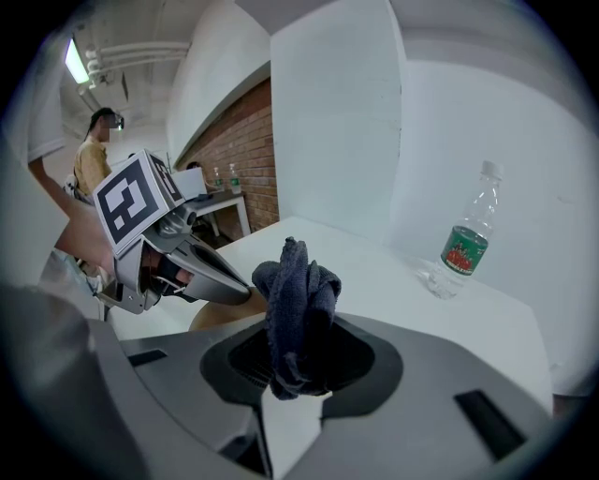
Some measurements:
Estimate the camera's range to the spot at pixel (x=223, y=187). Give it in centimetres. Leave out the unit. 136.4
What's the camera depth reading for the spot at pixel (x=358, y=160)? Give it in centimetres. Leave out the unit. 30.3
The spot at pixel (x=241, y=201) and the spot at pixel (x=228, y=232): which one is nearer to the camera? spot at pixel (x=241, y=201)
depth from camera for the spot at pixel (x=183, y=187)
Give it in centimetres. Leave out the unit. 102.8
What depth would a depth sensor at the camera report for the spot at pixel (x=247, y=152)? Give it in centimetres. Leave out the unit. 90.0
